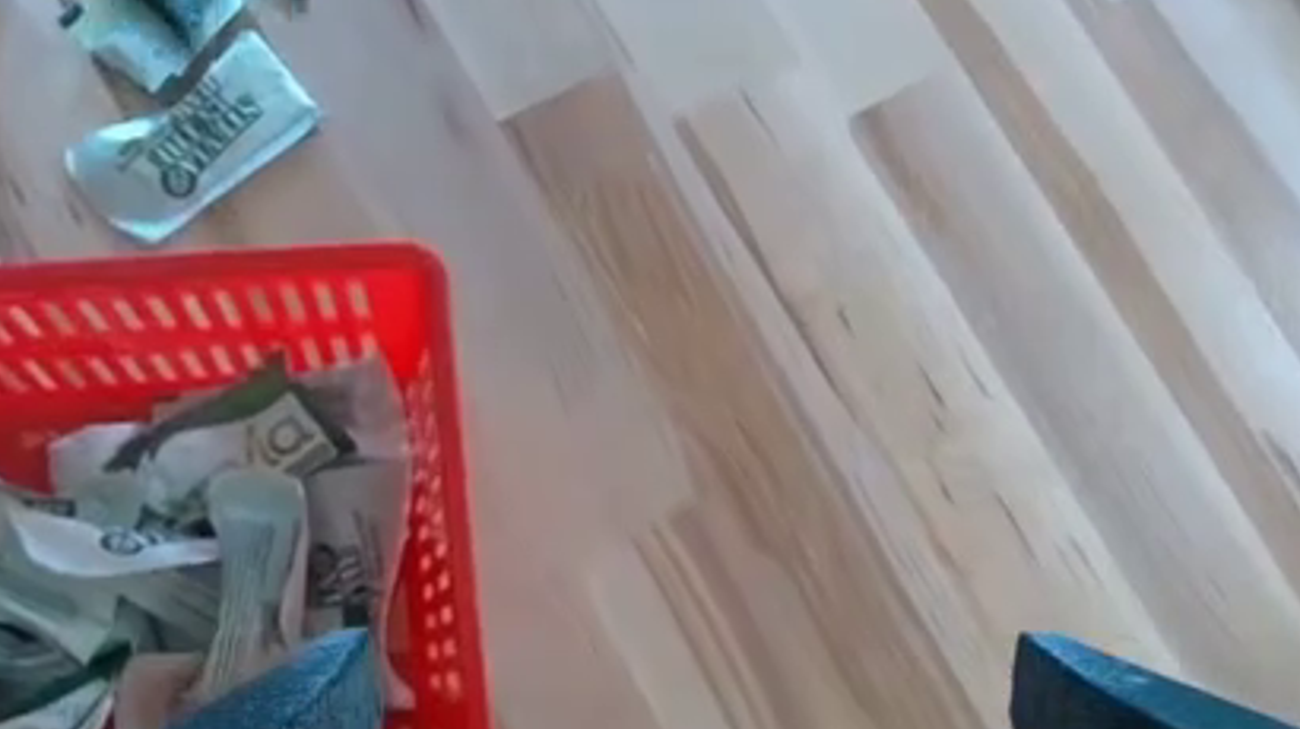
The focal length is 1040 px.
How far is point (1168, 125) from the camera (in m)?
0.312
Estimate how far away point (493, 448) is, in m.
0.269
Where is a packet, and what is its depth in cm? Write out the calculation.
Pixel: (169, 160)
Edges: (96, 207), (290, 76)
Size in pixels = √((290 − 96)² + (207 − 76)²) = 234 px
Actual size ≈ 6.1 cm
Depth = focal length × actual size ÷ size in pixels = 1040 × 6.1 ÷ 234 = 27.1 cm
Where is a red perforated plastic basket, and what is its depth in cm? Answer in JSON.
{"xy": [14, 350], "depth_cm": 22.9}
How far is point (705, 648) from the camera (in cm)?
26.8
